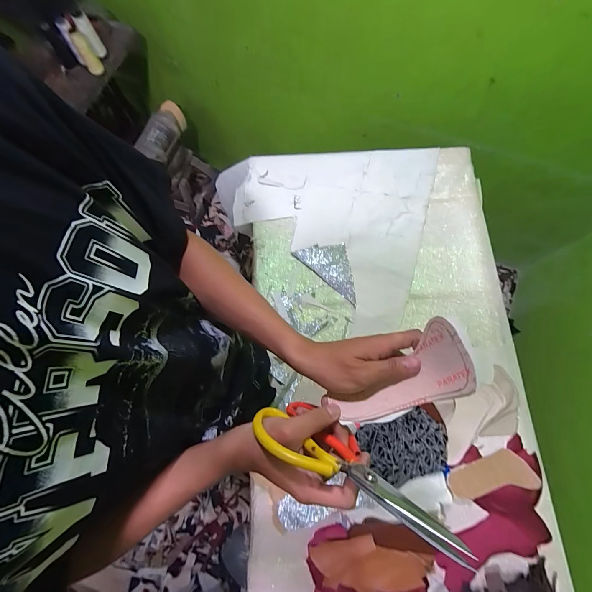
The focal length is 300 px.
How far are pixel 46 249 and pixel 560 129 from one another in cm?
121.4

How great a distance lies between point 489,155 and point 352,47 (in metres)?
0.559

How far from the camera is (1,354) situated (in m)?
0.168

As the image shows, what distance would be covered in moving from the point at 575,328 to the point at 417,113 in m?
0.929

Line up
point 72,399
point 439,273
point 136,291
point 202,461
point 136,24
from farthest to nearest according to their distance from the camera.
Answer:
point 136,24 → point 439,273 → point 202,461 → point 136,291 → point 72,399

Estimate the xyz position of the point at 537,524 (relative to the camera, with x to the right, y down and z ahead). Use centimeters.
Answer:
(47.4, 44.9, 58.0)

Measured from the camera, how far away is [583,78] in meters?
0.746

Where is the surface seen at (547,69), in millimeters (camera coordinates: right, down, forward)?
(650, -586, 764)

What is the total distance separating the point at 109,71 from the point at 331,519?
1386 mm

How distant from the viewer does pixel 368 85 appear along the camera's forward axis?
0.976 meters

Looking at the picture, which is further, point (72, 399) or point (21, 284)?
point (72, 399)

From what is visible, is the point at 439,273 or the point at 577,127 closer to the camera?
the point at 439,273

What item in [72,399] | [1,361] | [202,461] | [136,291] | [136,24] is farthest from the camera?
[136,24]

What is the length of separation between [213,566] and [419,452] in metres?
1.138

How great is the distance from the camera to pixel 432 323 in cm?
29.0

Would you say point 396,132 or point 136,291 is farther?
point 396,132

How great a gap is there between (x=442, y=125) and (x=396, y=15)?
35.8 centimetres

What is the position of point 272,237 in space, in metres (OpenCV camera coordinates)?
(-0.060, -0.153, 0.770)

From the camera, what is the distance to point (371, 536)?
56.0 cm

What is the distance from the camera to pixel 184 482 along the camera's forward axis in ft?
1.046

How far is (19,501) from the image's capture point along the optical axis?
0.611ft

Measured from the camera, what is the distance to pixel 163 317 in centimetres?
30.1

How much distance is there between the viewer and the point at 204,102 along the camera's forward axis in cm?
125.3
